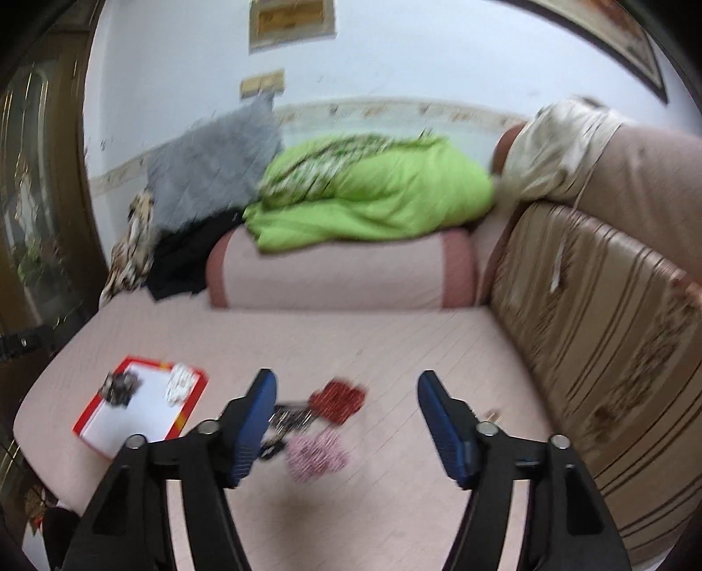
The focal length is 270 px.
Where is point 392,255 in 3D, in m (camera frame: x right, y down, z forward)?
(0.119, -0.124, 0.694)

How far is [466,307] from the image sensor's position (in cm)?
71.2

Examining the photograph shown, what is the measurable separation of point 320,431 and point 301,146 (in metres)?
0.767

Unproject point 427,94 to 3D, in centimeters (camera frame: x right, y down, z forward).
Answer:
(27.2, -70.0, 67.7)

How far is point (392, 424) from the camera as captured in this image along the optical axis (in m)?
0.410

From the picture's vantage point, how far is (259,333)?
2.153 feet

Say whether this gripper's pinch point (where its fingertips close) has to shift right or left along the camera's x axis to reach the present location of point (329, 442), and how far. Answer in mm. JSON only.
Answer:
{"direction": "left", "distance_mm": 29}

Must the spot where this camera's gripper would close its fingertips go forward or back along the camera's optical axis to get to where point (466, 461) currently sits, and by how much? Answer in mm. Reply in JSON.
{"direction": "back", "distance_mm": 68}

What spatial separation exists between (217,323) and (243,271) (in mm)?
168

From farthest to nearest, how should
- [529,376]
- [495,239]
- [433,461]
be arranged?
[495,239] > [529,376] > [433,461]

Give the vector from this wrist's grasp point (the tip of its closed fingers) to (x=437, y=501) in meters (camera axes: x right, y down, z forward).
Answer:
(0.122, 0.233, 0.150)

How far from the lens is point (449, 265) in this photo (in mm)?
686

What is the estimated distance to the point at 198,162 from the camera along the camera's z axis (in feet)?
2.375

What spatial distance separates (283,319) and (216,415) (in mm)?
329

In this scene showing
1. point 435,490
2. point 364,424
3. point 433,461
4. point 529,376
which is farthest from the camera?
point 529,376

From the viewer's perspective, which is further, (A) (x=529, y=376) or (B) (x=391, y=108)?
(B) (x=391, y=108)

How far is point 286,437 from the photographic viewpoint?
0.399 metres

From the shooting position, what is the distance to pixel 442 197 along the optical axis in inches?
24.67

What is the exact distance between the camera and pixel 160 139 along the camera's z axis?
2.592 feet

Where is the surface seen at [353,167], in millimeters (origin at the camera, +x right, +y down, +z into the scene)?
(18, -346, 629)

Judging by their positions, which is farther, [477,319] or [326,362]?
[477,319]

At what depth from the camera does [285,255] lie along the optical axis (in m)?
0.722

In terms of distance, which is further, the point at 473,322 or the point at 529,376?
the point at 473,322

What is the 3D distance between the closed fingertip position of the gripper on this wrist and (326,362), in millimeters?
437

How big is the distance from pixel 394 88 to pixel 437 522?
3.573ft

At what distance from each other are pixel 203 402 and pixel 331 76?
1013 millimetres

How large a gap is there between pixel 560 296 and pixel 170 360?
2.793ft
